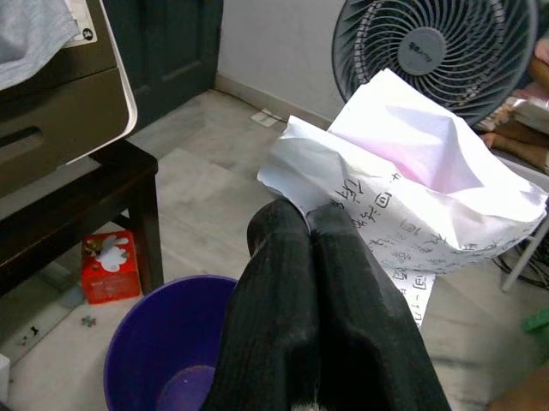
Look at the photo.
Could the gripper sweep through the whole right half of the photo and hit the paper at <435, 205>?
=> Yes.
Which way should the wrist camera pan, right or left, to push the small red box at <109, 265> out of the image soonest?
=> Right.
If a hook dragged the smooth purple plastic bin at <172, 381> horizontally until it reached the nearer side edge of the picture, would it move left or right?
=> Left.
